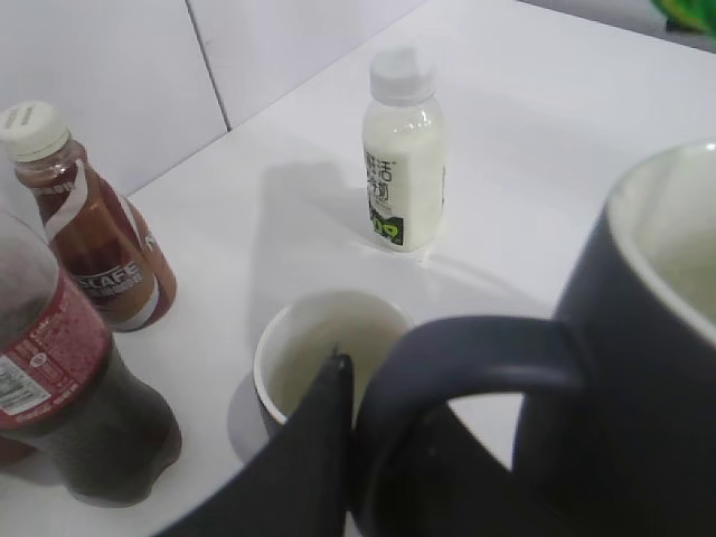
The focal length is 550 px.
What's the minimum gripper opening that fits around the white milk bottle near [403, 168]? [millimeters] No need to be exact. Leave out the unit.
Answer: 52
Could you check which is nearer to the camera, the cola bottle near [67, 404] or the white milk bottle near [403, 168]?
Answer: cola bottle
